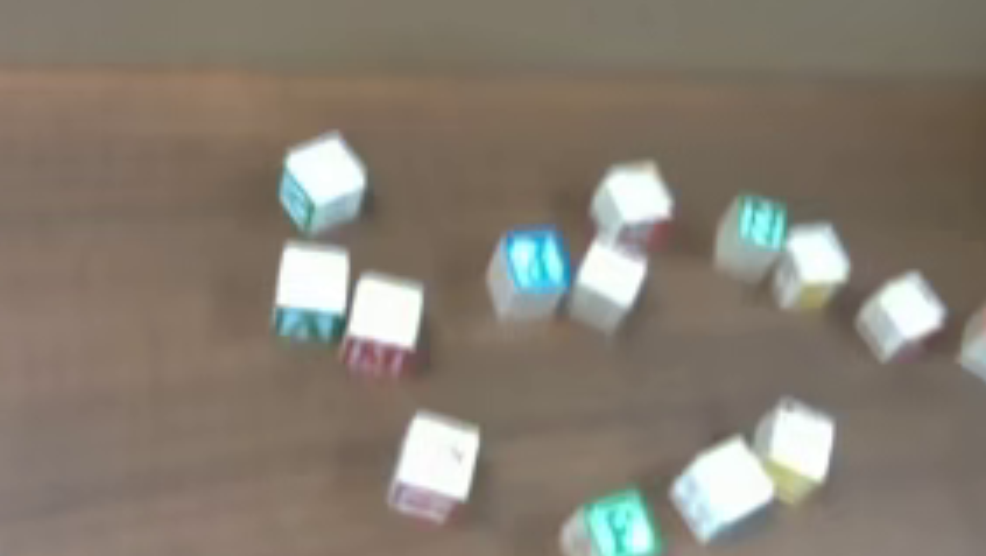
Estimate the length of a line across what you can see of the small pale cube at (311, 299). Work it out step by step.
True size ≈ 4.1 cm
Edge pixels: (307, 336), (318, 246)
Size in the image = sqrt((318 - 307)^2 + (336 - 246)^2) = 91 px
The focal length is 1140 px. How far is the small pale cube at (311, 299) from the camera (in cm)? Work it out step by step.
Distance from the camera = focal length * true size / size in the image = 1140 * 4.1 / 91 = 51.4 cm
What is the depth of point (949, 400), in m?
0.628
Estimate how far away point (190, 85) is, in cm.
59.3
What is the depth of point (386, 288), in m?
0.521
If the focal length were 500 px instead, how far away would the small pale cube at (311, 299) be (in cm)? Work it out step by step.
Distance from the camera = focal length * true size / size in the image = 500 * 4.1 / 91 = 22.5 cm
